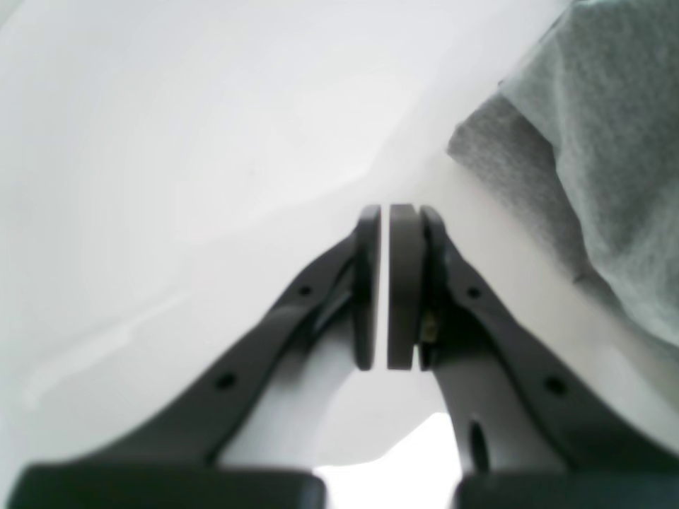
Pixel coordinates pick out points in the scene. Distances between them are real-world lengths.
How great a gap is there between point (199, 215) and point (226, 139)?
0.195 ft

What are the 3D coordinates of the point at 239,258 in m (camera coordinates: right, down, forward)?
(-0.066, 0.003, 0.270)

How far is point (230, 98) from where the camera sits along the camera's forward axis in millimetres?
303

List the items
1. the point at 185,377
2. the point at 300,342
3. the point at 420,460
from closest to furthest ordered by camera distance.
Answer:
the point at 300,342, the point at 420,460, the point at 185,377

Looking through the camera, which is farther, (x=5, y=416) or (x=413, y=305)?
(x=5, y=416)

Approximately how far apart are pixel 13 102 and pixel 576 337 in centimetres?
55.2

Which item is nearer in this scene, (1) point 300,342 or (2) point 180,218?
(1) point 300,342

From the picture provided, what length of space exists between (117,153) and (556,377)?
0.373 metres

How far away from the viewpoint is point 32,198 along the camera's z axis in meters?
0.384

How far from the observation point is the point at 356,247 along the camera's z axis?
10.0 cm

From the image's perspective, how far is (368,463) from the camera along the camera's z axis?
0.210 m

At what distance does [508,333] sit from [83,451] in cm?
33.6

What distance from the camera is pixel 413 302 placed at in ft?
0.308

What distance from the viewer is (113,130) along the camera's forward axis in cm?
35.4

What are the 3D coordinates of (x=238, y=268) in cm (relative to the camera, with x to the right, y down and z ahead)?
(-6.6, 1.0, 26.9)

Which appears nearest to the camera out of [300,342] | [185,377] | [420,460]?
[300,342]

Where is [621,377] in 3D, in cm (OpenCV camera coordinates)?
(13.5, 5.9, 16.6)

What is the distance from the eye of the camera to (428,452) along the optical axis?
7.80 inches

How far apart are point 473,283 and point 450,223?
13.9cm

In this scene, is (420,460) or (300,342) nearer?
(300,342)

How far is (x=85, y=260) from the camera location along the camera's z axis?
333 millimetres

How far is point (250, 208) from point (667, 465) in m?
0.259

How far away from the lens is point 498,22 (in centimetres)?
23.2
